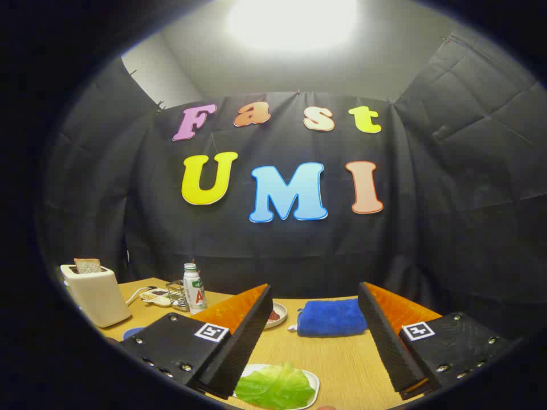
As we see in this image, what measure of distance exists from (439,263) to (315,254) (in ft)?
1.808

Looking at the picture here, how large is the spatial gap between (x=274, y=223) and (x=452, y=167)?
0.815 metres

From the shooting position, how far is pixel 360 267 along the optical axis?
0.690 m

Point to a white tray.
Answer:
[313, 380]

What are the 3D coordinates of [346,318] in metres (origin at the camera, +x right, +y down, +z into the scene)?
(0.148, 0.294, 0.322)

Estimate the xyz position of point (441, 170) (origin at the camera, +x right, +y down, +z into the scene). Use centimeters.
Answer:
(69.3, -18.5, 53.8)

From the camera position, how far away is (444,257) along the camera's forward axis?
0.482m

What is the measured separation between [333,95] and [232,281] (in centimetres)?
133.3

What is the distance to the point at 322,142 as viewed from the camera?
0.875 m

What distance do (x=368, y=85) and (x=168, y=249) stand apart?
6.629 ft

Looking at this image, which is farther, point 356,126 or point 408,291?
point 356,126

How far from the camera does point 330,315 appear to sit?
34.1cm

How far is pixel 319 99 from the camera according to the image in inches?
38.15

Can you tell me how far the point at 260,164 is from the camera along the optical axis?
0.896 m

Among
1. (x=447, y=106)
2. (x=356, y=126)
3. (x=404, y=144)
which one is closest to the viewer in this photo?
(x=447, y=106)

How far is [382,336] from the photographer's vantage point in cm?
6.1

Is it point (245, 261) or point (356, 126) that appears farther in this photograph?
point (356, 126)

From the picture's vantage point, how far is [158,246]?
0.871 meters

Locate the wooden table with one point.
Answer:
(344, 359)
